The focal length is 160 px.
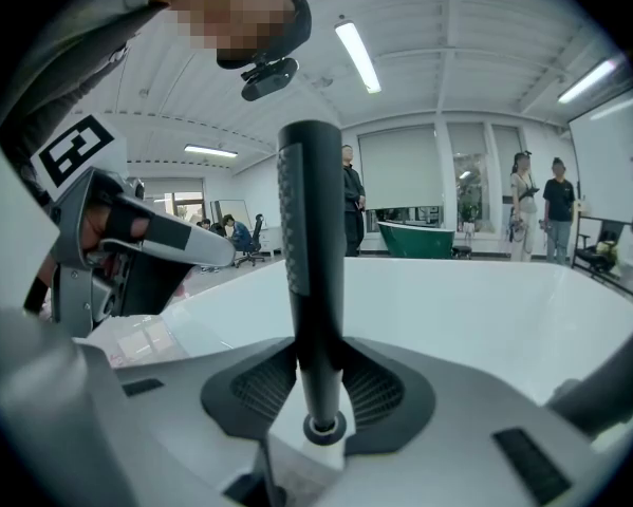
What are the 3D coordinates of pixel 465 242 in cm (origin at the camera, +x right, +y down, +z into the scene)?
(265.3, -21.9, 220.9)

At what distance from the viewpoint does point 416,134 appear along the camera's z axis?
2.252 meters

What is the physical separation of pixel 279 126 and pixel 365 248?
302.3 cm

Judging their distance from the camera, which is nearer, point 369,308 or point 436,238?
point 369,308

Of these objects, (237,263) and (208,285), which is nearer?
(208,285)

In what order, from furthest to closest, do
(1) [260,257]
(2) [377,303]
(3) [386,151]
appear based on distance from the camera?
(1) [260,257]
(3) [386,151]
(2) [377,303]

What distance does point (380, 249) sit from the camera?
3012 millimetres

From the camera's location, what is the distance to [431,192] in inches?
95.27

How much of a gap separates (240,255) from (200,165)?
2800mm

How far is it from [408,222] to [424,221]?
0.991 ft

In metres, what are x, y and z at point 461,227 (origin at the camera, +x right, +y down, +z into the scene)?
(2.608, -0.490, 2.259)

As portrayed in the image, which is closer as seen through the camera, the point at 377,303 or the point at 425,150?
the point at 377,303

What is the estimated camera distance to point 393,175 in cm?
266.4

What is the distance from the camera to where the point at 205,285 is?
7.558ft

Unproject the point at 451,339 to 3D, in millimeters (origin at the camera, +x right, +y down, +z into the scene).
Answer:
(463, 294, 402)

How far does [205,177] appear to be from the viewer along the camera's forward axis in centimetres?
374.6

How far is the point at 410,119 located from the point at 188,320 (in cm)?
385.4

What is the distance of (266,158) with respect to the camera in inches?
148.83

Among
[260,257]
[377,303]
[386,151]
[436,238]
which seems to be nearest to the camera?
[377,303]

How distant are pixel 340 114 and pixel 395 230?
240.9 centimetres

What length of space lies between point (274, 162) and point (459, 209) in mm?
4201

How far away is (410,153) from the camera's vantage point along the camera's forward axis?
2.410 metres

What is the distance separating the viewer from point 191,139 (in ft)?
7.702
